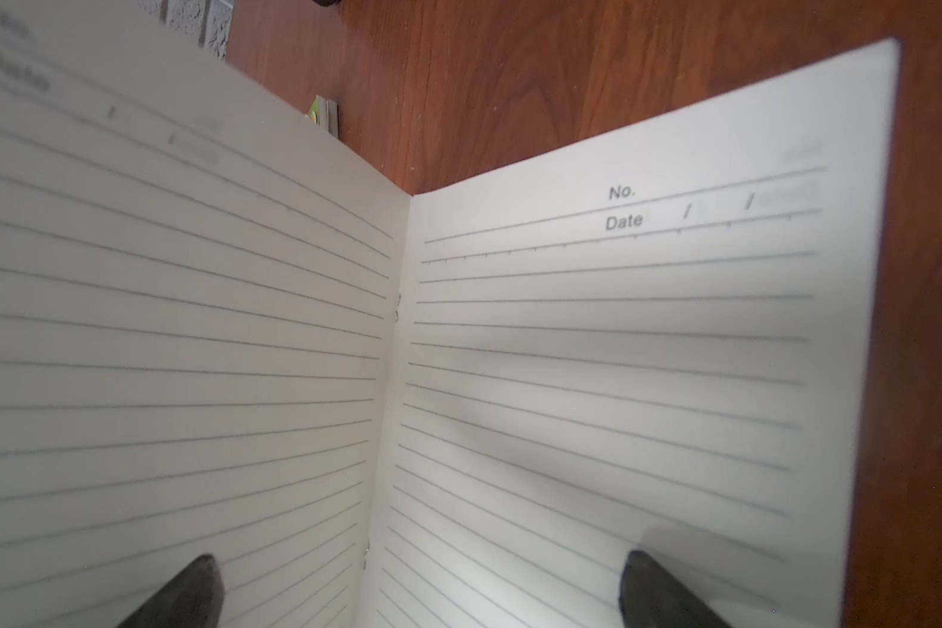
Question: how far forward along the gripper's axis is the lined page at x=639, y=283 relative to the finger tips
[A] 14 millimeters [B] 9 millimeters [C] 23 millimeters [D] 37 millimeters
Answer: D

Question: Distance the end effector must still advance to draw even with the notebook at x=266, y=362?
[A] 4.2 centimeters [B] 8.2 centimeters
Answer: A

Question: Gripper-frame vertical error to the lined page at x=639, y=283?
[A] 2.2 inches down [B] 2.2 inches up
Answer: B

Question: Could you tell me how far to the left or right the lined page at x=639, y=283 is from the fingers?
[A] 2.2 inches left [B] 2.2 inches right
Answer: B

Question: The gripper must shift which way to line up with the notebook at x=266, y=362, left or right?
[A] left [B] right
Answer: A

